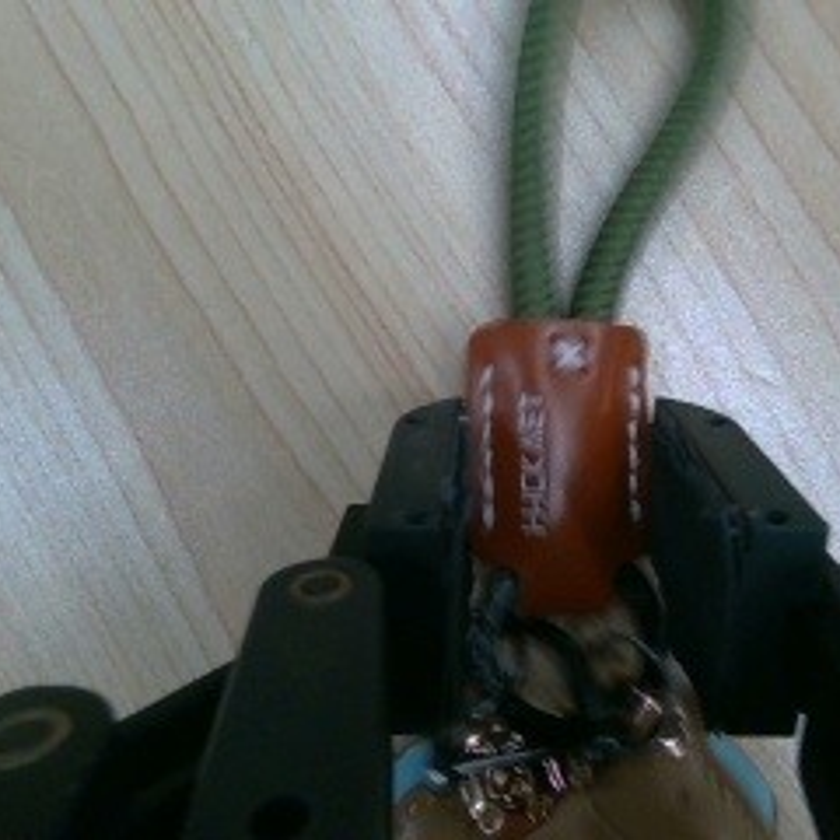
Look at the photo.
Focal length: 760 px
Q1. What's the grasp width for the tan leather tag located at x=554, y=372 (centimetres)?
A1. 2.1 centimetres

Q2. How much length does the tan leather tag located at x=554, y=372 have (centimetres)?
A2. 3.3 centimetres

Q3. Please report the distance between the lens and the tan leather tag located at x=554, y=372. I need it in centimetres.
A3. 8.5 centimetres

